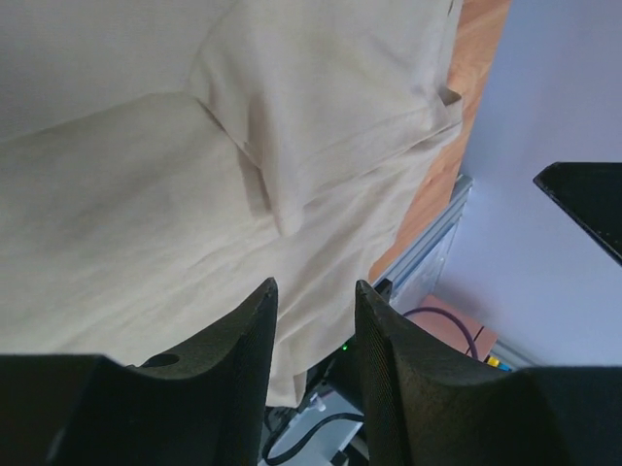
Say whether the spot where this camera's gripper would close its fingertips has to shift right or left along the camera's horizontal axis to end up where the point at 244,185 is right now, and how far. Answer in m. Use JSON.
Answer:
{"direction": "left", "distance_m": 0.034}

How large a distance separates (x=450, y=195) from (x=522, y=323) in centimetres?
29.3

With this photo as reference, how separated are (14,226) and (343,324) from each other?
27.9 centimetres

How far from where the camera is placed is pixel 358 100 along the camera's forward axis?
21.9 cm

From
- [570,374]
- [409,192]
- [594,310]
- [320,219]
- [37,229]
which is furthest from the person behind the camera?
[594,310]

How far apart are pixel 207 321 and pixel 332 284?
0.124 meters

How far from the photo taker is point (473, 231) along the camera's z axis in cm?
59.4

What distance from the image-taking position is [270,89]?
164 millimetres

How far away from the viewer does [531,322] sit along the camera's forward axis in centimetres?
62.4

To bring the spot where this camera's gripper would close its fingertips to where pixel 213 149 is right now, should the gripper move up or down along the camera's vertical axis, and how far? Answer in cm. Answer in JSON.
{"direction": "up", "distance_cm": 5.6}

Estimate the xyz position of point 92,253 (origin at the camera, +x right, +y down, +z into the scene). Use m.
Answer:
(-0.082, 0.007, 0.137)

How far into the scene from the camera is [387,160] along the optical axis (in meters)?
0.265

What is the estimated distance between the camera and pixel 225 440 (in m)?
0.067

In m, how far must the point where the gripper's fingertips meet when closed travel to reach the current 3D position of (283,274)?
0.106

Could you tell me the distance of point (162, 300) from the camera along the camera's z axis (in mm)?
177

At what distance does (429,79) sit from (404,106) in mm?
36

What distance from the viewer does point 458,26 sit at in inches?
10.75

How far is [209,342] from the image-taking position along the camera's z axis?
8.4 cm

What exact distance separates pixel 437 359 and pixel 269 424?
34.2cm

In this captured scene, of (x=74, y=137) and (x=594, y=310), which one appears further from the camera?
(x=594, y=310)

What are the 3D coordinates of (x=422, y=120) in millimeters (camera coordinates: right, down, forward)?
(75, -82, 271)

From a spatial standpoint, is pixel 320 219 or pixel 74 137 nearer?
pixel 74 137

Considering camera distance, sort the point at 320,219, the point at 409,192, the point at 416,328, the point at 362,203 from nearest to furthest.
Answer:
1. the point at 416,328
2. the point at 320,219
3. the point at 362,203
4. the point at 409,192

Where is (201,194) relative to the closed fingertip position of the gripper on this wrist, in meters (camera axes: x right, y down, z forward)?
(-0.049, -0.038, 0.015)

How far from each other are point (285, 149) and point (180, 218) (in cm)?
6.2

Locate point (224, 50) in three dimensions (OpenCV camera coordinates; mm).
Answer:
(-34, -68, 138)

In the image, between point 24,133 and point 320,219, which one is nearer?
point 24,133
